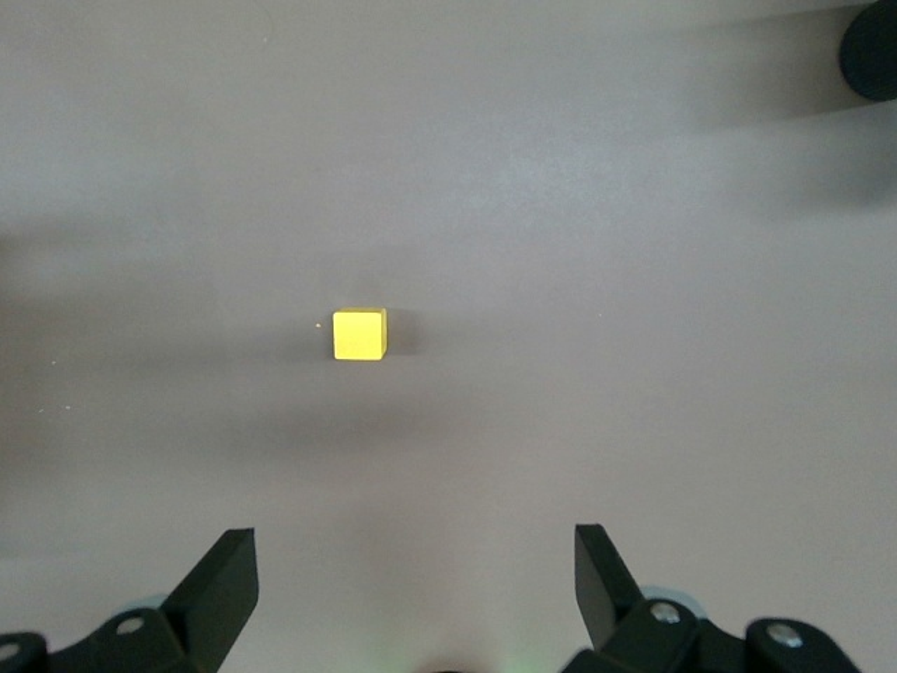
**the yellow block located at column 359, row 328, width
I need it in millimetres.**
around 53 millimetres

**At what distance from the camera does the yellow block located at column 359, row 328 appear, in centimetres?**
around 55.0 centimetres

